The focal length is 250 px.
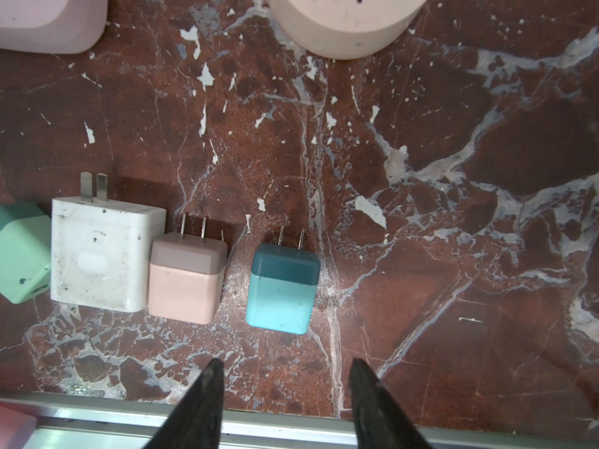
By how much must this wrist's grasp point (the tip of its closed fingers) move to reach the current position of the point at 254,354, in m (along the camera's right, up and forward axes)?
(-0.026, -0.039, 0.090)

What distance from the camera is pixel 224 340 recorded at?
7.13 inches

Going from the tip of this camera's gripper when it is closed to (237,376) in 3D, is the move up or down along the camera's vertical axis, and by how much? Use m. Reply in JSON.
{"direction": "down", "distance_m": 0.055}

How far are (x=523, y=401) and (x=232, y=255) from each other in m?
0.244

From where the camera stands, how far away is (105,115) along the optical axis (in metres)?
0.155

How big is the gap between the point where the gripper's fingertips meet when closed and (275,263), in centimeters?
6.3

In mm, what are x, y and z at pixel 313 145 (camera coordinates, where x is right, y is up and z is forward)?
(8, 48, 166)

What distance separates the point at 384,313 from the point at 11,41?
0.902 ft

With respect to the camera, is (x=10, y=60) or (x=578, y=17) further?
(x=578, y=17)

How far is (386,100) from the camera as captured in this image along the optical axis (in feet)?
0.543

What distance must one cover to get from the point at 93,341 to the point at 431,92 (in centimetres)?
28.3

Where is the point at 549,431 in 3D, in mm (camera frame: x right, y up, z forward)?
(194, -151, 209)

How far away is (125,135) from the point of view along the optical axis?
15.7 cm

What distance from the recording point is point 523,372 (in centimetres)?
20.0

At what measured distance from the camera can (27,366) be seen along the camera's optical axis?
0.572ft

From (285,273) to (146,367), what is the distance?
0.131 meters

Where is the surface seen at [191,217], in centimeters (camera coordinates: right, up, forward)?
(-7.4, 0.4, 16.7)

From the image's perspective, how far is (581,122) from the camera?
0.176 meters

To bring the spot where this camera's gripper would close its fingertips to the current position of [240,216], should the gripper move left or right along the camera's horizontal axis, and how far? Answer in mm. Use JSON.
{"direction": "left", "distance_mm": 34}

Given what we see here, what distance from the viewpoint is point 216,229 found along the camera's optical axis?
0.170m

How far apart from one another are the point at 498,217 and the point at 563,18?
0.117 metres

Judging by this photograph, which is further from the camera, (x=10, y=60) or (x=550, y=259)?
(x=550, y=259)

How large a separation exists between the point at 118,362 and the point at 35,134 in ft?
0.516

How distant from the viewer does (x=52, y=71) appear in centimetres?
14.9

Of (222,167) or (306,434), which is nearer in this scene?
(222,167)
